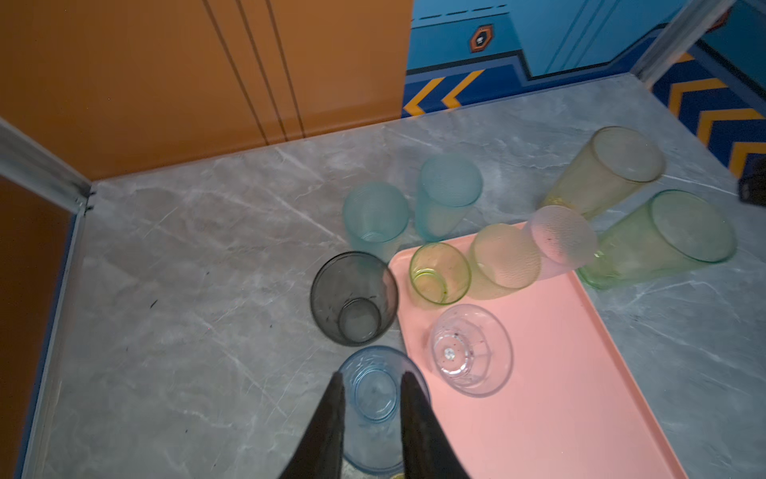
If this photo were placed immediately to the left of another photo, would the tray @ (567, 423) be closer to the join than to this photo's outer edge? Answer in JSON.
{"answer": "yes"}
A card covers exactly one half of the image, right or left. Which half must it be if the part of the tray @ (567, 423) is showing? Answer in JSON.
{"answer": "left"}
